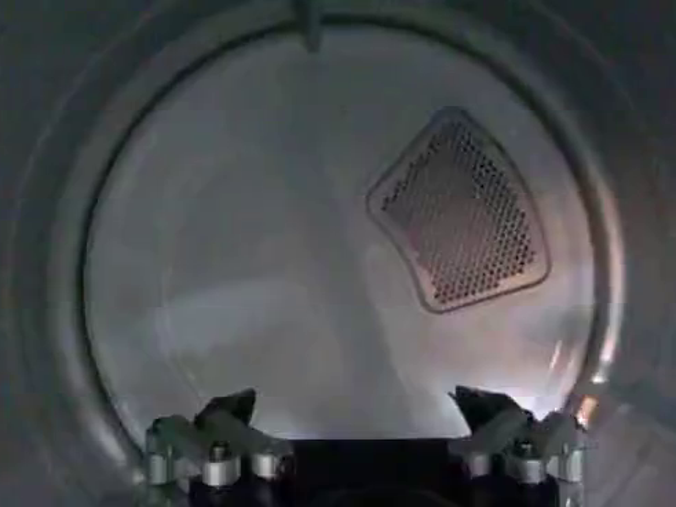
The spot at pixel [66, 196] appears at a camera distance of 0.449m.
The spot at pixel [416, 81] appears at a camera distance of 0.493m.
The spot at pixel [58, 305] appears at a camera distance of 0.459m.
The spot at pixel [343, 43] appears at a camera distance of 0.483m.
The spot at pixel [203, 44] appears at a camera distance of 0.450m.
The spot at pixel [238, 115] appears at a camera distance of 0.482m.
